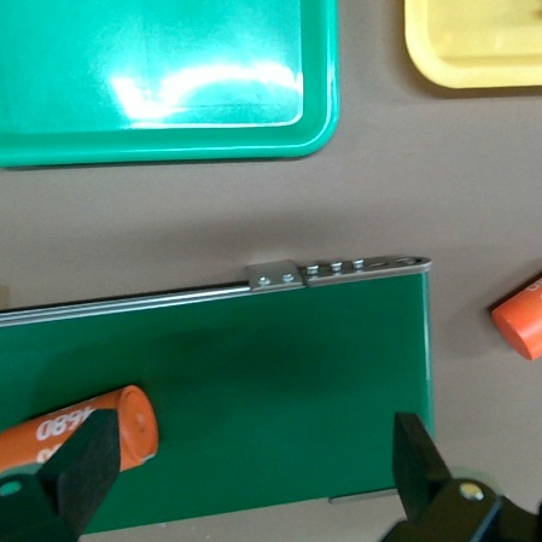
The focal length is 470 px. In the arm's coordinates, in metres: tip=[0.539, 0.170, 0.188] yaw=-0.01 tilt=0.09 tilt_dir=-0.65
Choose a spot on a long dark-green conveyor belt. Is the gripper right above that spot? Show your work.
Long dark-green conveyor belt: at (266, 348)
Where the gripper would land: (257, 318)
Error right in the picture ≈ 0.004 m
Error up in the picture ≈ -0.020 m
Picture right, in the arm's axes = (cos(yaw), sin(yaw)) = (cos(-0.01), sin(-0.01)) = (1.000, -0.010)
Picture up, in the arm's axes = (-sin(yaw), cos(yaw)) = (0.010, 1.000)
Move = error right * picture right + error up * picture up = 0.004 * (1.000, -0.010) + (-0.020) * (0.010, 1.000) = (0.004, -0.020) m
New position = tip + move = (0.539, 0.170) + (0.004, -0.020) = (0.543, 0.150) m
Distance to move = sqrt(0.004^2 + (-0.020)^2) = 0.02040 m
Lined up (within 0.02 m)? 0.02040 >= 0.02, so no
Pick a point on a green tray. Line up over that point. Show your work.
Green tray: at (130, 34)
Where the gripper would land: (257, 318)
Error right in the picture ≈ -0.080 m
Error up in the picture ≈ 0.181 m
Picture right, in the arm's axes = (cos(yaw), sin(yaw)) = (cos(-0.01), sin(-0.01)) = (1.000, -0.010)
Picture up, in the arm's axes = (-sin(yaw), cos(yaw)) = (0.010, 1.000)
Move = error right * picture right + error up * picture up = -0.080 * (1.000, -0.010) + 0.181 * (0.010, 1.000) = (-0.078, 0.182) m
New position = tip + move = (0.539, 0.170) + (-0.078, 0.182) = (0.461, 0.352) m
Distance to move = sqrt((-0.078)^2 + 0.182^2) = 0.198 m
Lined up to begin with (within 0.02 m)? 0.198 >= 0.02, so no
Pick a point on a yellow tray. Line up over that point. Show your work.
Yellow tray: at (471, 64)
Where the gripper would land: (257, 318)
Error right in the picture ≈ 0.150 m
Error up in the picture ≈ 0.160 m
Picture right, in the arm's axes = (cos(yaw), sin(yaw)) = (cos(-0.01), sin(-0.01)) = (1.000, -0.010)
Picture up, in the arm's axes = (-sin(yaw), cos(yaw)) = (0.010, 1.000)
Move = error right * picture right + error up * picture up = 0.150 * (1.000, -0.010) + 0.160 * (0.010, 1.000) = (0.152, 0.159) m
New position = tip + move = (0.539, 0.170) + (0.152, 0.159) = (0.691, 0.329) m
Distance to move = sqrt(0.152^2 + 0.159^2) = 0.220 m
Lined up to begin with (within 0.02 m)? 0.220 >= 0.02, so no
